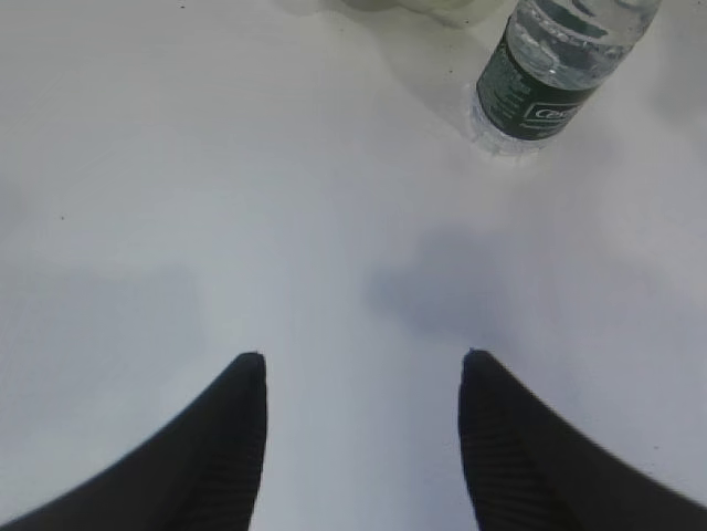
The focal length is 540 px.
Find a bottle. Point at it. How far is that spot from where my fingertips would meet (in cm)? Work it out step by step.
Where the fingertips would meet: at (364, 390), depth ≈ 12.0 cm
Bottle: at (560, 47), depth ≈ 25.2 cm
Ahead = object depth − fingertip depth = 25.2 − 12.0 = 13.2 cm
Right of the fingertips ≈ 9.3 cm
Down from the fingertips ≈ -12.4 cm
Distance = √(ahead² + right² + down²) = √(13.2² + 9.3² + (-12.4)²) = 20.4 cm
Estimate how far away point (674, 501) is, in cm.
6.7
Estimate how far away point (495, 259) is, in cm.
32.8
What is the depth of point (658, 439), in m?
0.305
